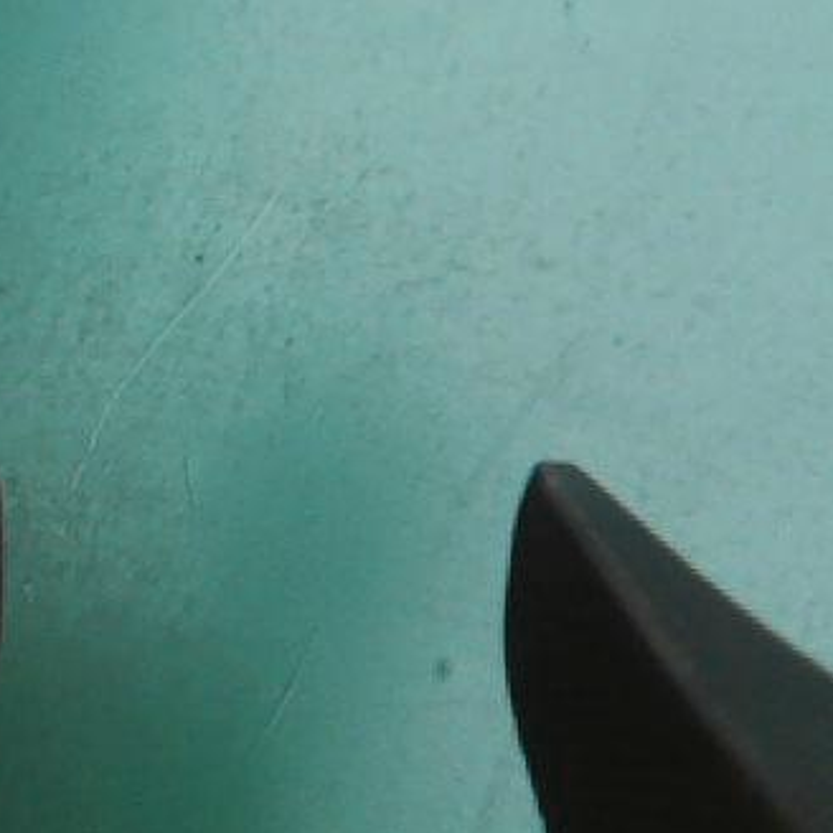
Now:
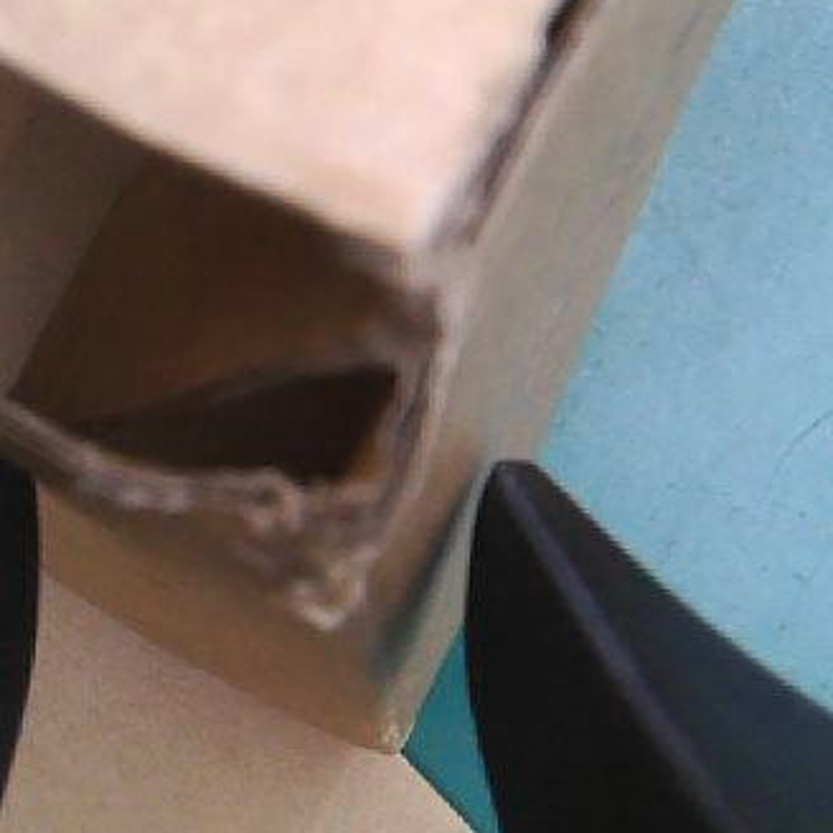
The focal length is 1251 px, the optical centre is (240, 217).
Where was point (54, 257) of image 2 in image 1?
out of view
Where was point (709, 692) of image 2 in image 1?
on the gripper
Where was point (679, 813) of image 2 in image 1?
on the gripper
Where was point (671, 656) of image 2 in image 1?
on the gripper
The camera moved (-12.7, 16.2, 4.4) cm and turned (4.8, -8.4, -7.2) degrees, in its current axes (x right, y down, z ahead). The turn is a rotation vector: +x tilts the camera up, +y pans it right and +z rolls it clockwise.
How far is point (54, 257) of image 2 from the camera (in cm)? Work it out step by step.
Match in image 1: out of view, so can't triangulate
Estimated depth ≈ 27.1 cm
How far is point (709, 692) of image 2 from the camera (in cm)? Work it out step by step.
Match in image 1: it moves with the camera, so can't triangulate
Estimated depth ≈ 8.1 cm
